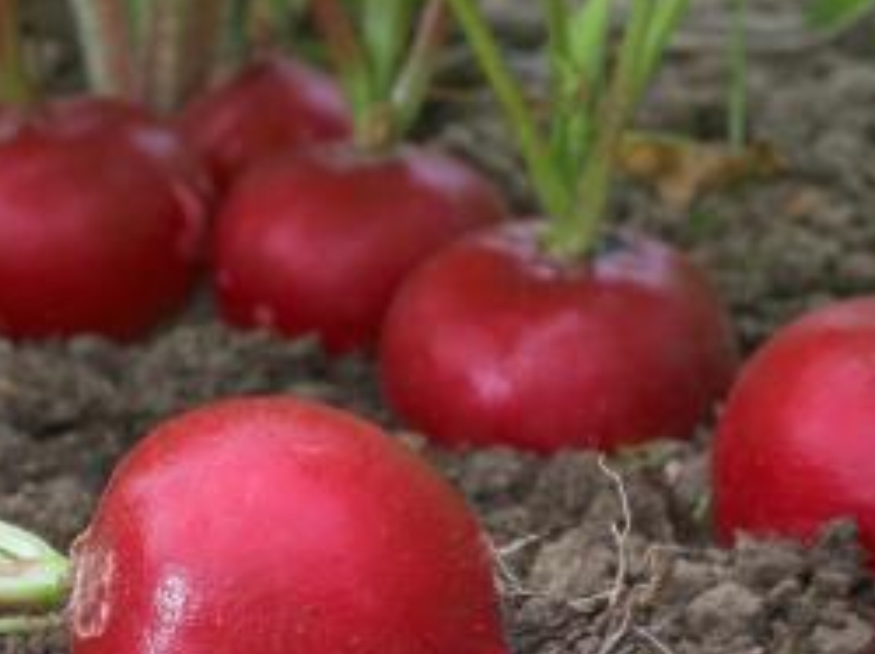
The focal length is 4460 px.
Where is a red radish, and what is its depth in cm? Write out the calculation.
Pixel: (554, 344)
Edges: (383, 344), (733, 344)
Apparent size = 733 - 383 = 350 px
Real size ≈ 3.3 cm
Distance from the camera = focal length * real size / apparent size = 4460 * 3.3 / 350 = 42.1 cm
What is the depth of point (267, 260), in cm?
45.4
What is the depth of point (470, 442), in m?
0.426
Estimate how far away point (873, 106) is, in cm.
53.8
